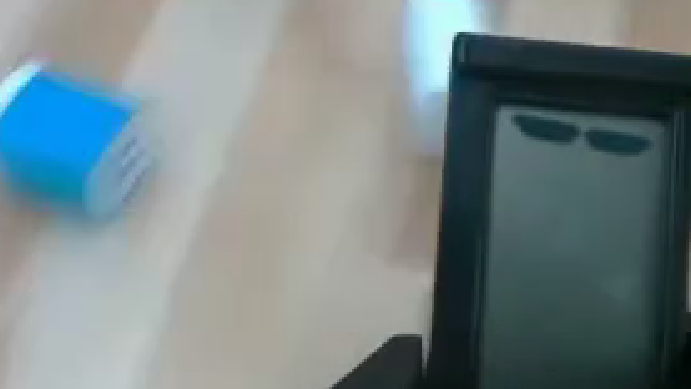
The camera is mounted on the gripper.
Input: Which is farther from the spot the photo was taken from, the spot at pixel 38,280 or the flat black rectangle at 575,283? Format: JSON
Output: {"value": "spot at pixel 38,280"}
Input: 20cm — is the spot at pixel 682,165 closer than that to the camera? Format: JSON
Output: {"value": true}
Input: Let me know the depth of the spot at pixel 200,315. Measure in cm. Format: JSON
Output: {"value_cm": 27.5}
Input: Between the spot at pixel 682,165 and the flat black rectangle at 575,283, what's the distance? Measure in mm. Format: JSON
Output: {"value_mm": 20}
